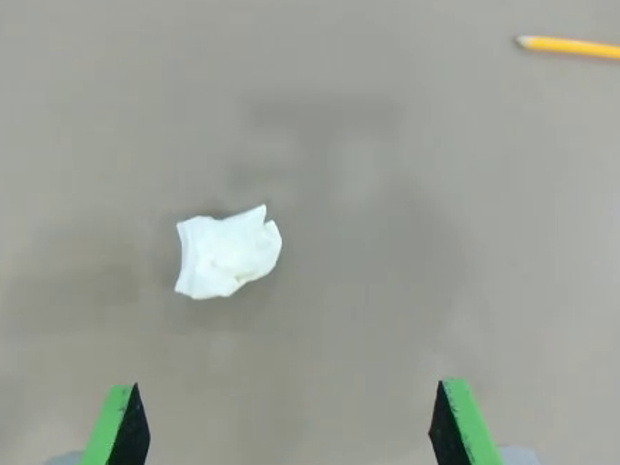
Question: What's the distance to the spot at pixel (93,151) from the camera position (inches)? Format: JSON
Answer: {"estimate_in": 11}

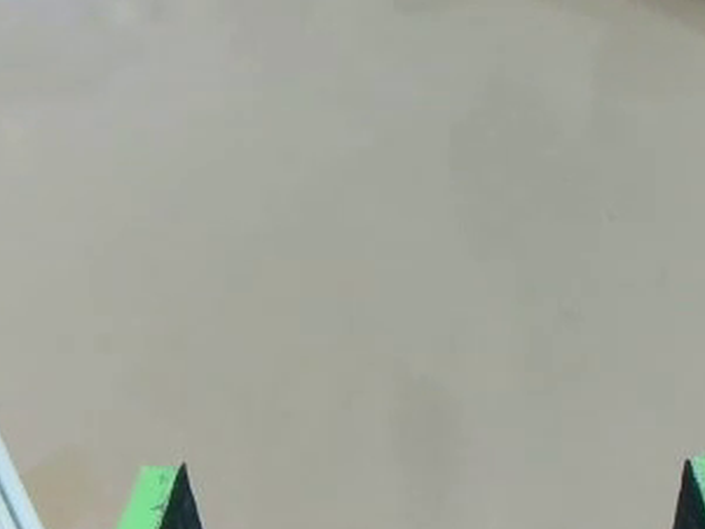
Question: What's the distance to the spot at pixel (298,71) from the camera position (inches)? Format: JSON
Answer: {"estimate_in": 22}

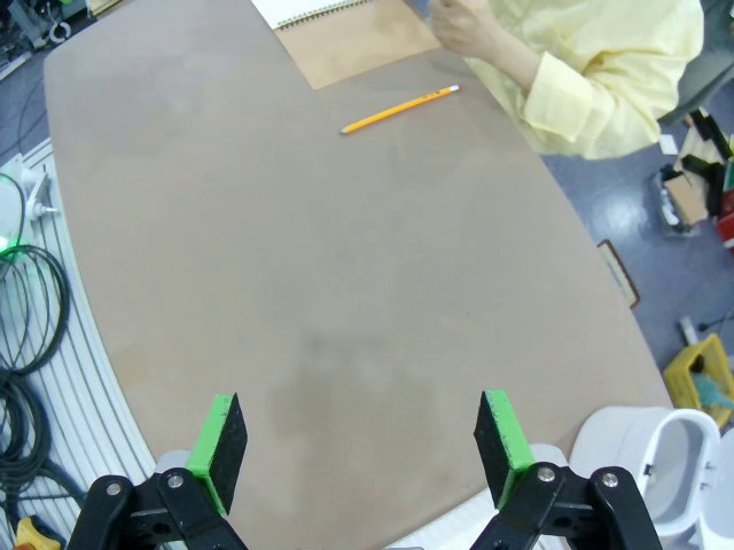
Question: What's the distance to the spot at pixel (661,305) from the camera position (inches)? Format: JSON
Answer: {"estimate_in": 58}

